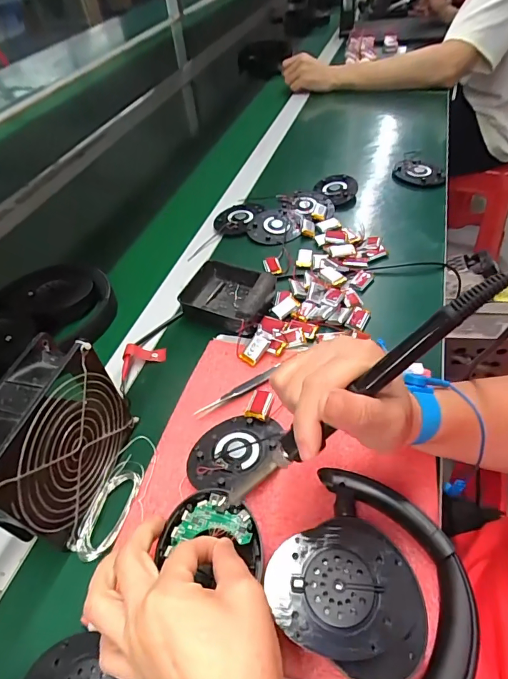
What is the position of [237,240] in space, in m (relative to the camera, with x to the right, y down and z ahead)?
(-0.023, -0.141, 0.585)

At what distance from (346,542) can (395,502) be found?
0.051 m

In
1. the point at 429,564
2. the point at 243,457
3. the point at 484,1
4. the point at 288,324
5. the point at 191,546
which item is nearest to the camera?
the point at 191,546

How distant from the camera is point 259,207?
635 millimetres

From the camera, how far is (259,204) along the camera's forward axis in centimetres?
63.9

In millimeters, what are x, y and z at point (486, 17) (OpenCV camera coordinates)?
(571, -787, 1022)

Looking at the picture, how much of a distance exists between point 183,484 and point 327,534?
0.124m

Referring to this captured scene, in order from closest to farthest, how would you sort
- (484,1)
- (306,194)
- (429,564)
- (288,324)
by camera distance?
(429,564) → (288,324) → (306,194) → (484,1)

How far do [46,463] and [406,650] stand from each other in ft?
0.819

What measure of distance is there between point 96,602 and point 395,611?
17.6 cm

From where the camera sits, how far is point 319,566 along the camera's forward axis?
0.254 m

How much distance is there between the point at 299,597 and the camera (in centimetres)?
24.3

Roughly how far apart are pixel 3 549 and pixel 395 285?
0.473m

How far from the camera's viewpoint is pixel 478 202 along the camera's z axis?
1.595m

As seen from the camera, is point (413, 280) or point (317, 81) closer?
point (413, 280)

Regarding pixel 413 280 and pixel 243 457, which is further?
pixel 413 280

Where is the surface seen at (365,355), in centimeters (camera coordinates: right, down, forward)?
(6.5, 0.9, 23.8)

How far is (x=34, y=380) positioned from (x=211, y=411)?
15.3 centimetres

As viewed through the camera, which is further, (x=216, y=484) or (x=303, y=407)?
(x=216, y=484)

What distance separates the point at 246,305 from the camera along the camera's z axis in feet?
1.428

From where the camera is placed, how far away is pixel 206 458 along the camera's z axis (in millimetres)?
341

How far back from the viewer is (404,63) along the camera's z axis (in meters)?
1.015

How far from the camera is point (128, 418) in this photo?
381 millimetres
